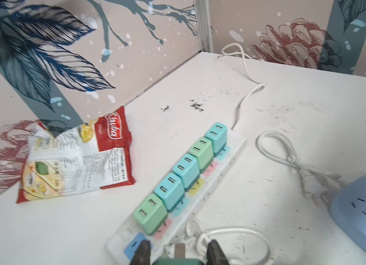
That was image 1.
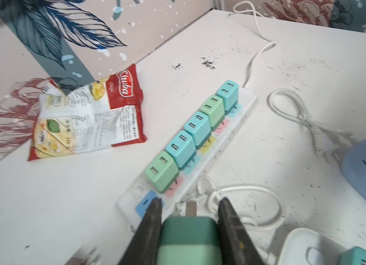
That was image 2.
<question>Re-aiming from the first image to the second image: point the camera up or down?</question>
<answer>down</answer>
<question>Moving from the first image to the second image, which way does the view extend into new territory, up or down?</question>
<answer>down</answer>
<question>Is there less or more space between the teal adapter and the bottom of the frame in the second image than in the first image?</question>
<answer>more</answer>
